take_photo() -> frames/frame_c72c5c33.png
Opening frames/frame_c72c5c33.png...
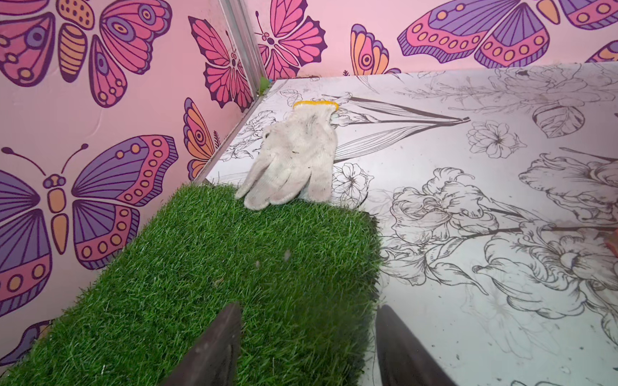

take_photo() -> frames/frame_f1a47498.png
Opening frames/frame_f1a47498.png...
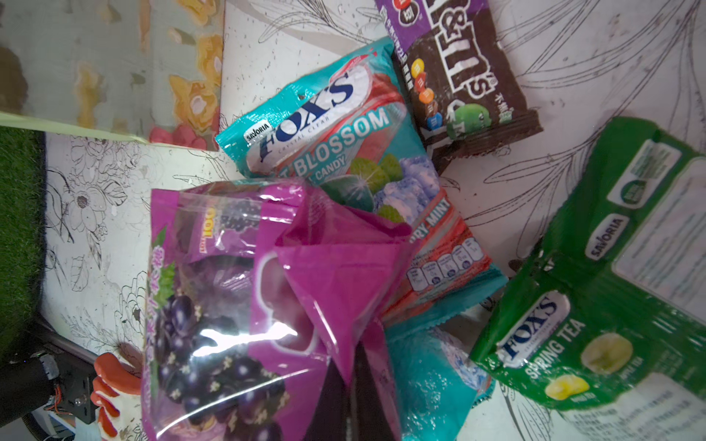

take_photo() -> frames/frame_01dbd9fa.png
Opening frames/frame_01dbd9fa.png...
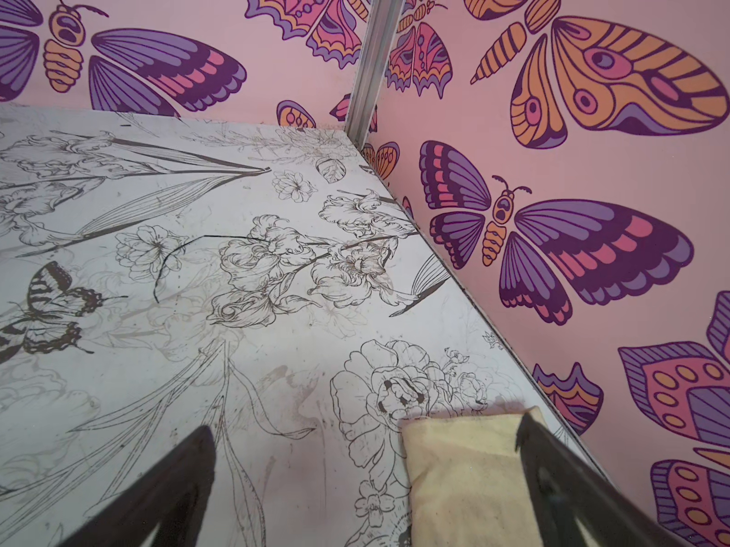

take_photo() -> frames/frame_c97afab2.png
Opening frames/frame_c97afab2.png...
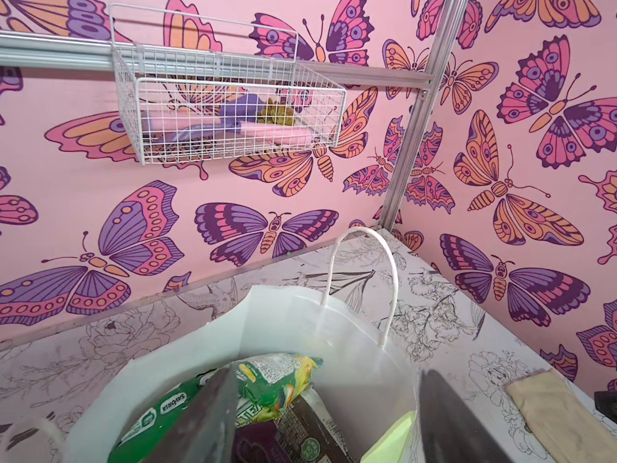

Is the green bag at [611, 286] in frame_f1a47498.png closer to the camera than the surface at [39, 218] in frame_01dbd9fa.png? yes
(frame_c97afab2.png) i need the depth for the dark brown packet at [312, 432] 30.6 cm
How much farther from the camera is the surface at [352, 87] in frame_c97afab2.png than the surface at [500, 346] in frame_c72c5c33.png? 50.6 cm
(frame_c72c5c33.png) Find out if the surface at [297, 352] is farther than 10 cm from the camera yes
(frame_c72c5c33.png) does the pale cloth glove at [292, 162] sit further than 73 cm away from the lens no
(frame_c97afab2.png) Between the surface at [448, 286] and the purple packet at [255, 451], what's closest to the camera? the purple packet at [255, 451]
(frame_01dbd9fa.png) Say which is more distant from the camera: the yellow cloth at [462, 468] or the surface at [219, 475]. the yellow cloth at [462, 468]
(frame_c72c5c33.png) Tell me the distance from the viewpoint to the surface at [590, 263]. 18.7 cm
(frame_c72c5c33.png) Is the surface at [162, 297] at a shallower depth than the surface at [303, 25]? yes
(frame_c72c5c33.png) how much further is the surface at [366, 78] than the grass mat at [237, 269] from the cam 21.3 cm
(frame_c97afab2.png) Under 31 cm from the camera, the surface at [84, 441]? yes
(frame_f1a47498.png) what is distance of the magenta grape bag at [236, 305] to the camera 9.5 cm
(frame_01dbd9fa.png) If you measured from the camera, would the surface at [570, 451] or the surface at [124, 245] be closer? the surface at [570, 451]
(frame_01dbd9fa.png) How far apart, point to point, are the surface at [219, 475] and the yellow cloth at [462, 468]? 15.9 cm
